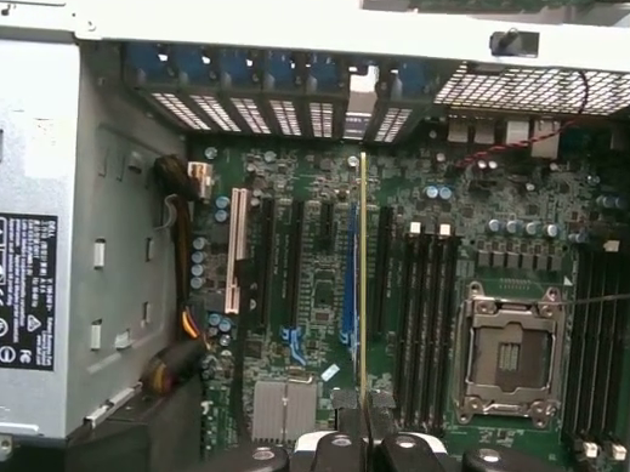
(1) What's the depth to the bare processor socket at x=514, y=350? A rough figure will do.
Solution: 0.33 m
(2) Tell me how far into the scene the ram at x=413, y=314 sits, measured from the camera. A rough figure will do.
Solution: 0.33 m
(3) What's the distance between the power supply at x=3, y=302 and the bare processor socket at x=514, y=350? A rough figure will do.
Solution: 0.31 m
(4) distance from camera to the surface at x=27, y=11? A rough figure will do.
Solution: 0.19 m
